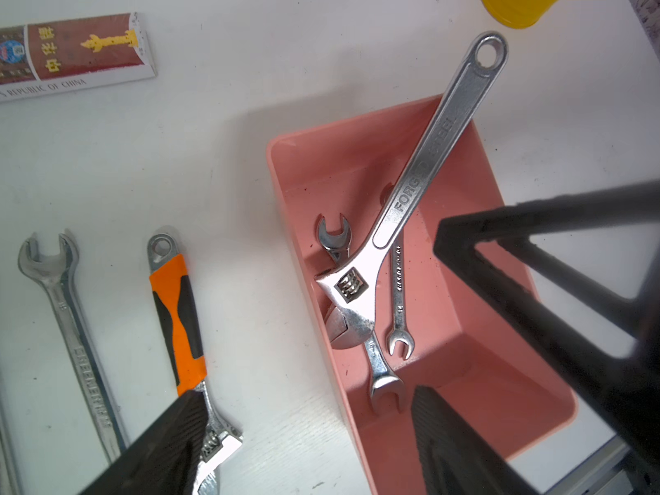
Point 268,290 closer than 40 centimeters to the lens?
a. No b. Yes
b. Yes

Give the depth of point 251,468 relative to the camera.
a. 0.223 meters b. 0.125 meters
a. 0.223 meters

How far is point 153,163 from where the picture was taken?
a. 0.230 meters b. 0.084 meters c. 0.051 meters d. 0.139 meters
a. 0.230 meters

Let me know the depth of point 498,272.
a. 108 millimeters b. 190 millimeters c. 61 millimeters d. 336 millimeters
a. 108 millimeters

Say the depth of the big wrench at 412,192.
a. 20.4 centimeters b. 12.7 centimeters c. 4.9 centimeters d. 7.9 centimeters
a. 20.4 centimeters

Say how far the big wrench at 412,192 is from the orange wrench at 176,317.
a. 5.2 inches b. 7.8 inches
b. 7.8 inches

